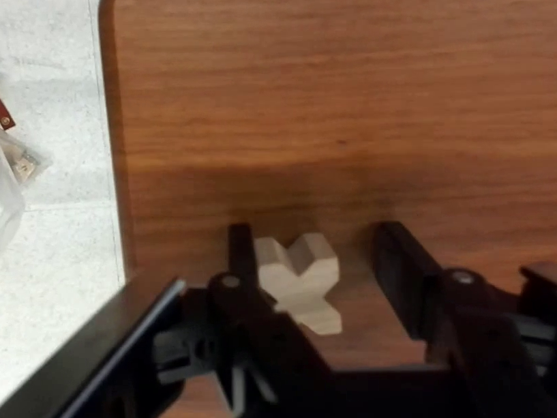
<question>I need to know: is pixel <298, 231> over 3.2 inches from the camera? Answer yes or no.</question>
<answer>Yes.</answer>
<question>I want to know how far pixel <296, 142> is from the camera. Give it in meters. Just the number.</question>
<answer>0.163</answer>
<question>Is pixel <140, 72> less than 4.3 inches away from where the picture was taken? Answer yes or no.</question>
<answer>No.</answer>
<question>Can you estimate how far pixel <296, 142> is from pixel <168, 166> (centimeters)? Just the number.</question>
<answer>4.2</answer>
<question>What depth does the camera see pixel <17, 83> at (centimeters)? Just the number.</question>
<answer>84.7</answer>
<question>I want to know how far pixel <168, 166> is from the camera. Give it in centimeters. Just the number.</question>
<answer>16.1</answer>
